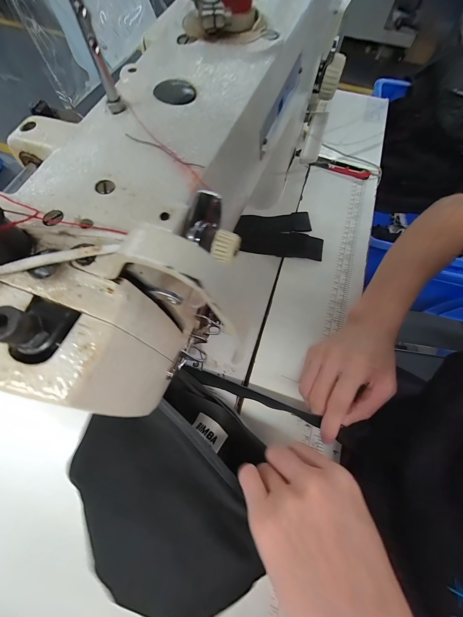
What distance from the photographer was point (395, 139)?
0.577m

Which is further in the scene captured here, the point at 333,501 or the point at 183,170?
the point at 333,501

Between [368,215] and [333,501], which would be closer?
[333,501]

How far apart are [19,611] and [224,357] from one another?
0.290 metres

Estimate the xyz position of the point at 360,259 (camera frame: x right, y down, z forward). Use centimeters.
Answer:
(18.4, -7.0, 34.5)

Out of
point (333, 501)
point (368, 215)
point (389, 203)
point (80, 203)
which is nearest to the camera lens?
point (80, 203)

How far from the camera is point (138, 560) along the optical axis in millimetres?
158

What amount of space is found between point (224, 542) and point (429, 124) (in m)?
0.848

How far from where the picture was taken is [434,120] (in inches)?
21.97

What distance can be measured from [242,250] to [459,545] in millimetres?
355

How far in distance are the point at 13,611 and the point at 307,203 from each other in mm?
562

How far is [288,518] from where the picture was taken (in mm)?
137

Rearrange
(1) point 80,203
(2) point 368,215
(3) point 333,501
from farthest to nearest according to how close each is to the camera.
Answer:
(2) point 368,215, (3) point 333,501, (1) point 80,203

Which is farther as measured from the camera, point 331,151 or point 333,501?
point 331,151

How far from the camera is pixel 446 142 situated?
560 mm

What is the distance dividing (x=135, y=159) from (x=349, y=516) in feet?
0.689

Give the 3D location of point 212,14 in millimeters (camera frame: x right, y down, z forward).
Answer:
(-10, -157, 129)

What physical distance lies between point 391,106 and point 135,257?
30.81 inches

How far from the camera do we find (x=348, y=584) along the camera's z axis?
0.113 meters

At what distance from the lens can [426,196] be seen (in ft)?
2.176

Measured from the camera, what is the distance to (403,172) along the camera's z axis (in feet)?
2.056

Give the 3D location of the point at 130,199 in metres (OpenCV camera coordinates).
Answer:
(-0.040, -0.042, 0.095)

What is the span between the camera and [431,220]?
312 mm
